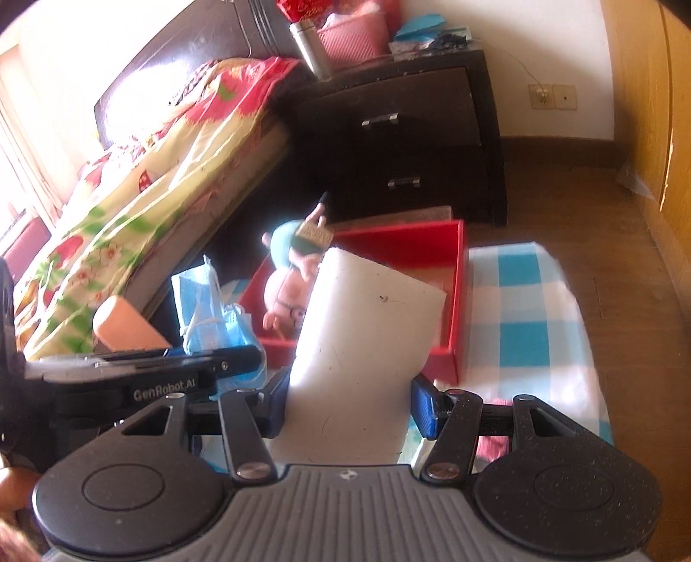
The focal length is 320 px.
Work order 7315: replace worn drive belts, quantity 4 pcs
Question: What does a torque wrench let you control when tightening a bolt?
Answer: It lets you control how much turning force is applied to the bolt.

Question: in the picture how much farther away the spot at (458,298) is than the spot at (541,424)
Answer: 226 mm.

Question: Compared with the white foam block at (366,341), is the mask at (207,302) closer to the camera?
Answer: Nope.

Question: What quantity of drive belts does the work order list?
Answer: 4 pcs

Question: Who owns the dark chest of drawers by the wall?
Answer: The photo can't tell.

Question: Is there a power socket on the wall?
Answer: Yes, there is a socket on the wall at the back.

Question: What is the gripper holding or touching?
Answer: The gripper is holding a white object with a rounded shape between its jaws.

